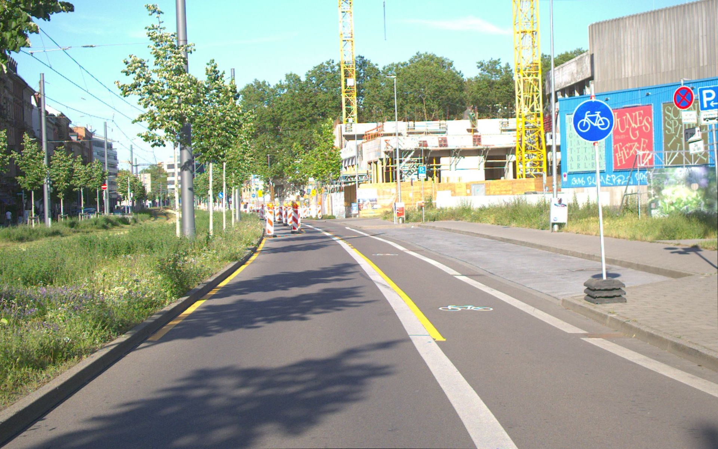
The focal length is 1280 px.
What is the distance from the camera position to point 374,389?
10.4m

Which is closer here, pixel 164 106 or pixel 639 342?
pixel 639 342

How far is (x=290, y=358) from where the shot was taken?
12413mm

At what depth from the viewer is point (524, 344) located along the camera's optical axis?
13.7 meters

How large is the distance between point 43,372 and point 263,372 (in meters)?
1.95

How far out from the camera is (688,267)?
2402 centimetres

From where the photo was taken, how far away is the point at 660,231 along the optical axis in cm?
3625

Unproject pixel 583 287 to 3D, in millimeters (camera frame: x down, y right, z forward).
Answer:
(1166, 3928, 22194)

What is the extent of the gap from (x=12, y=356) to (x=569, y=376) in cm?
475

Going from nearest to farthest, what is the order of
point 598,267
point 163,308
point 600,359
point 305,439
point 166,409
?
point 305,439, point 166,409, point 600,359, point 163,308, point 598,267

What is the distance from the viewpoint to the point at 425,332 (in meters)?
15.0

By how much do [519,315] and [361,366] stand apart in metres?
6.11

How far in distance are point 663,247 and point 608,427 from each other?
22406 mm

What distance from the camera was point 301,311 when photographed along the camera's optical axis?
58.0ft

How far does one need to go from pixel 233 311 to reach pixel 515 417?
29.3 feet

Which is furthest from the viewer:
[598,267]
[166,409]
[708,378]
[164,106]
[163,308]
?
[164,106]

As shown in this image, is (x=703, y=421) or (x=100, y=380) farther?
(x=100, y=380)

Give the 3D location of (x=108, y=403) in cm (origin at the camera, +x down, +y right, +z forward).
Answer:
(137, -187, 967)

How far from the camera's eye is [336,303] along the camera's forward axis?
62.6 feet

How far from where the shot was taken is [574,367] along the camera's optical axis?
38.8 feet

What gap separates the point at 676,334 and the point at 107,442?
24.1ft

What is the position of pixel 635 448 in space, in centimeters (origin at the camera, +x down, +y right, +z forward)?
(140, 172, 793)

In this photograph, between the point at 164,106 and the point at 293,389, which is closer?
the point at 293,389
